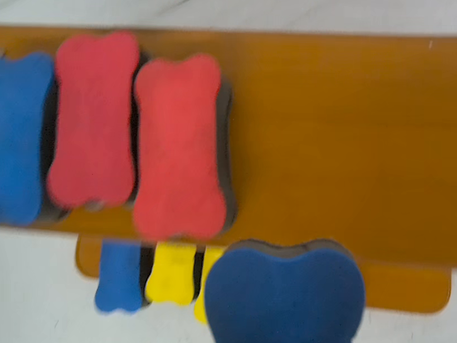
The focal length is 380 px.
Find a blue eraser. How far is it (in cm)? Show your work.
Position in the image: (4, 194)
Edges: (2, 223), (18, 58)
Apparent size = √((18 − 2)² + (223 − 58)²) = 166 px
Actual size ≈ 6.8 cm
Distance from the camera = focal length × actual size / apparent size = 380 × 6.8 / 166 = 15.6 cm
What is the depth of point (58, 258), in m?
0.317
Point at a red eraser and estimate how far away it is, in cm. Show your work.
Position in the image: (93, 169)
Edges: (90, 202), (96, 37)
Apparent size = √((96 − 90)² + (202 − 37)²) = 165 px
Actual size ≈ 6.7 cm
Distance from the camera = focal length × actual size / apparent size = 380 × 6.7 / 165 = 15.4 cm
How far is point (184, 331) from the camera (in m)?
0.297
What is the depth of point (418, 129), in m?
0.163
